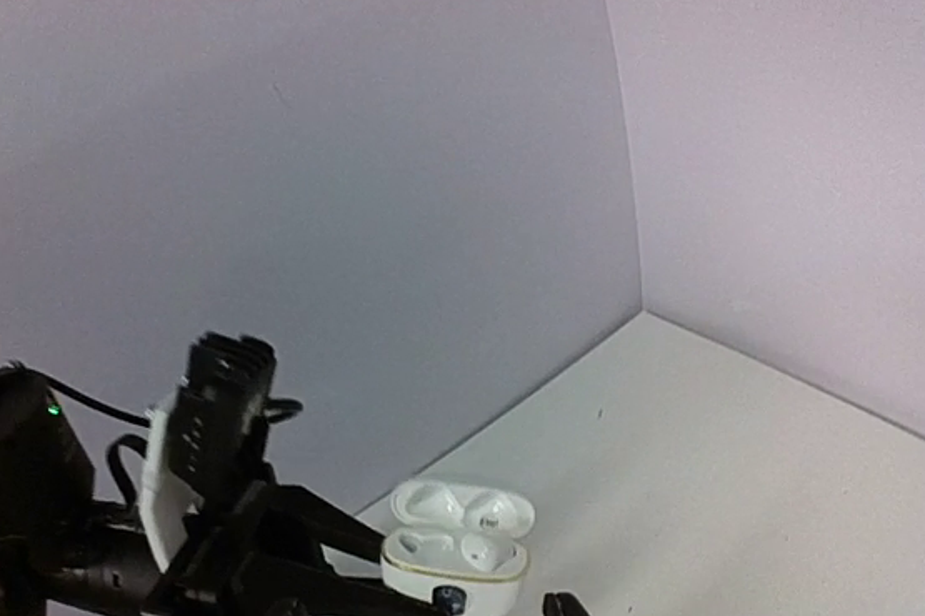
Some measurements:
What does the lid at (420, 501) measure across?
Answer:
Best guess: 1.7cm.
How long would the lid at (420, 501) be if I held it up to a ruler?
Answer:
5.6cm.
